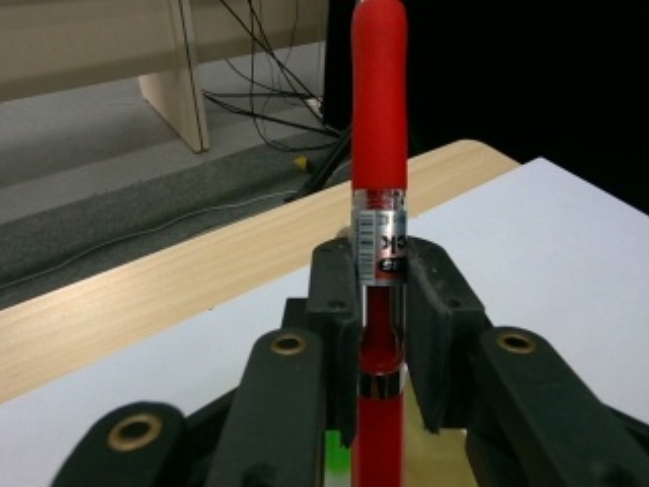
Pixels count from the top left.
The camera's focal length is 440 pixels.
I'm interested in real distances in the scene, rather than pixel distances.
how far is it the point at (140,51) to the point at (203,321)
=> 135.5 cm
Less than 10 cm between the lens and the point at (203,321)? Reply YES or NO.
=> NO
Depth-wise, which is further back, the point at (506,270) or the point at (13,106)?
=> the point at (13,106)
Where along the depth axis is the point at (177,256), counting from the camera?
=> 38.6 cm
I'd like the distance from the camera to the point at (13,236).
=> 134.0 cm
what depth is the point at (140,51) at
=> 139.2 cm
How far is the point at (201,343) from where the picture was taken?
=> 29.9 cm
Give me the direct distance from the point at (177,256) to the point at (13,106).
=> 204.9 cm
